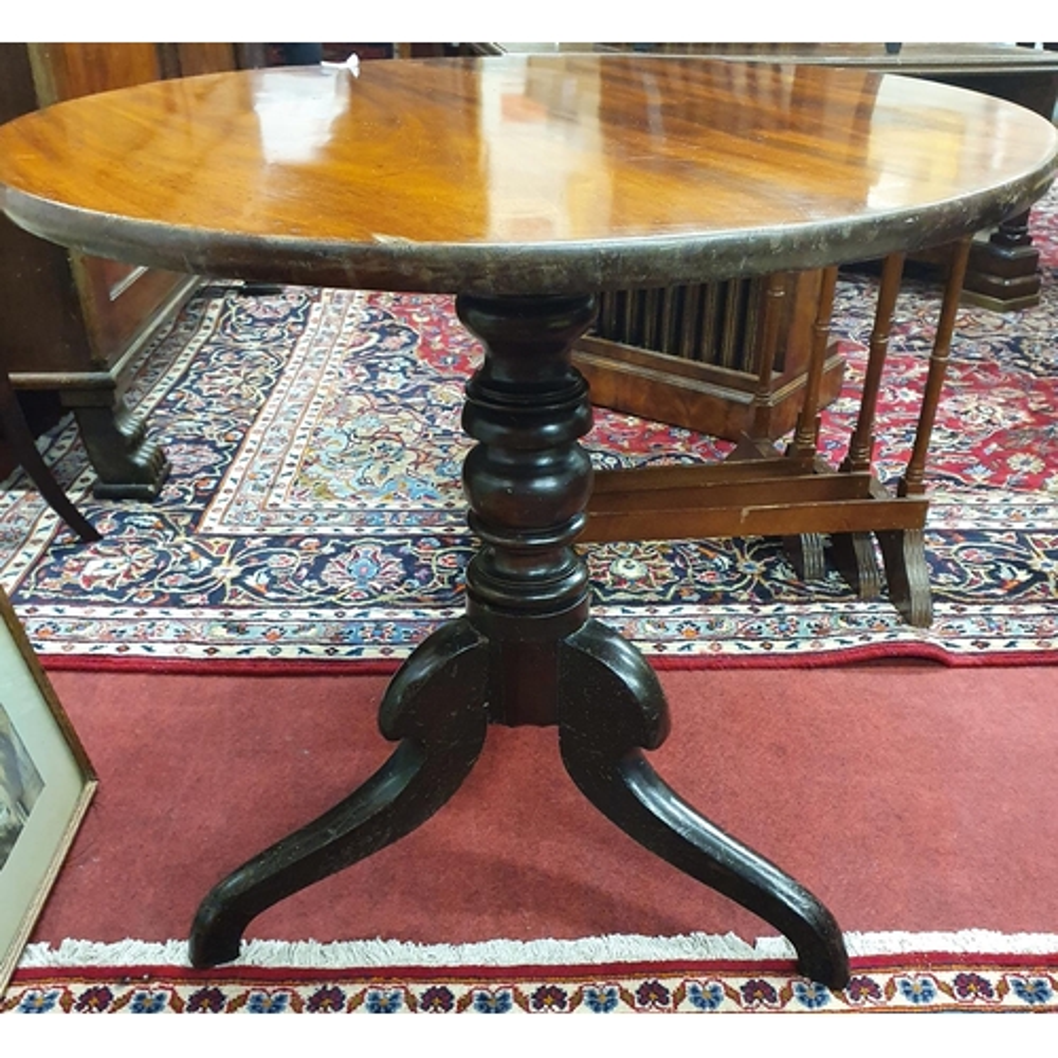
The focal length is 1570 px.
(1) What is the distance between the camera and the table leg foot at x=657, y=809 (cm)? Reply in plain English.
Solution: I'd say 145cm.
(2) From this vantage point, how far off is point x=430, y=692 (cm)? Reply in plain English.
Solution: I'd estimate 144cm.
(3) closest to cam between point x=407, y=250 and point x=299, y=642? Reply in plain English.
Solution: point x=407, y=250
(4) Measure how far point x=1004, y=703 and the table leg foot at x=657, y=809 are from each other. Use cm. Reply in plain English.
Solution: 50cm
